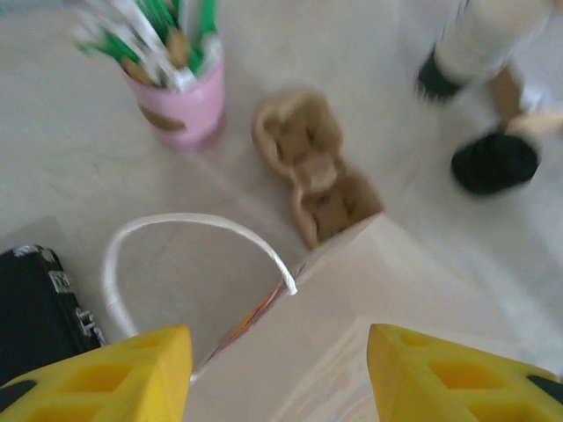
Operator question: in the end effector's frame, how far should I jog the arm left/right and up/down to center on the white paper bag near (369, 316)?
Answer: In the gripper's own frame, pointing the fingers straight at the white paper bag near (369, 316) calls for a shift of 5.4 centimetres to the right and 7.2 centimetres down.
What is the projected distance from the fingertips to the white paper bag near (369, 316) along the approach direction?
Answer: Counting only the direction the gripper points, the white paper bag near (369, 316) is ahead of the jaw tips by 8.7 centimetres.
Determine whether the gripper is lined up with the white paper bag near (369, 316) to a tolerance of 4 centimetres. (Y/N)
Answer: N
